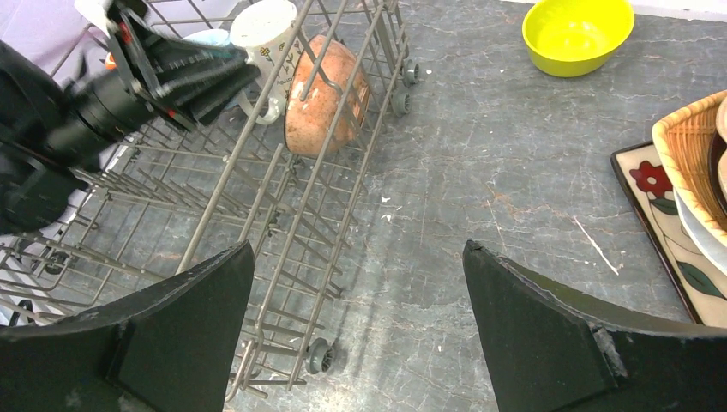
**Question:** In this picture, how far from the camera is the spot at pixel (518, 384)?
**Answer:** about 9.8 centimeters

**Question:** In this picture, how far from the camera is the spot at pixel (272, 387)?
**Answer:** about 41.3 centimeters

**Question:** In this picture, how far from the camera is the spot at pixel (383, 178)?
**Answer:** about 47.8 centimeters

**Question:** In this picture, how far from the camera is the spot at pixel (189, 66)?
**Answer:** about 32.7 centimeters

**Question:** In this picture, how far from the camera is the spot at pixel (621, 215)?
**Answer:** about 37.5 centimeters

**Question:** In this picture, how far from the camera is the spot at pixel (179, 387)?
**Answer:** about 8.9 centimeters

